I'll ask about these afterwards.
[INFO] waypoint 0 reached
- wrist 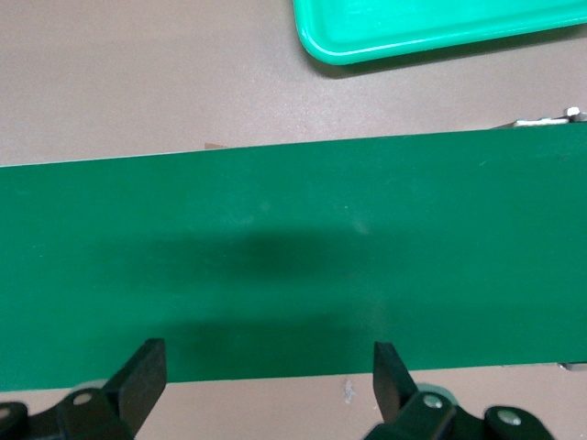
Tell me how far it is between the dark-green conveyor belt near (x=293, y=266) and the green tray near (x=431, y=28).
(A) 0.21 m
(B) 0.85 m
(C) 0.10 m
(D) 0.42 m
A
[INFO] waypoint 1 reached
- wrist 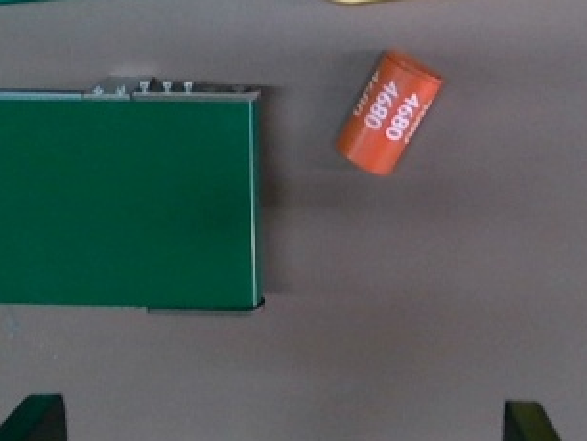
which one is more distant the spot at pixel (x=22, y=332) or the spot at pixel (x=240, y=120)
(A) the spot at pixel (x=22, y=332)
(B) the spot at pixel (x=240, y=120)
A
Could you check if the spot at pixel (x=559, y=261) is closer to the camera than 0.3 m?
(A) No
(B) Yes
A
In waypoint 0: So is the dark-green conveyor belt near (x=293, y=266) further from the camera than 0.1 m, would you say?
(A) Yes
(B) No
A
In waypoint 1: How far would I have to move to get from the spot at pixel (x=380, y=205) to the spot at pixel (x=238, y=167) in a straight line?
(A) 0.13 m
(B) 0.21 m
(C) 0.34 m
A
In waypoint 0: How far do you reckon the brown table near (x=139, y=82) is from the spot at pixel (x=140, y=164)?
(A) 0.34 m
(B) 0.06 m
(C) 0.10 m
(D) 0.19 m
C
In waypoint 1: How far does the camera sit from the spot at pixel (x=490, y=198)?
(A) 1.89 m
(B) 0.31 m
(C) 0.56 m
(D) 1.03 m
C
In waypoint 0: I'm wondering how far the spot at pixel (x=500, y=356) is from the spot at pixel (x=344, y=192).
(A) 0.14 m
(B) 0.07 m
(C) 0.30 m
A
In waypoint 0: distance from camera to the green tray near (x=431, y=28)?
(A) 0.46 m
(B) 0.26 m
B
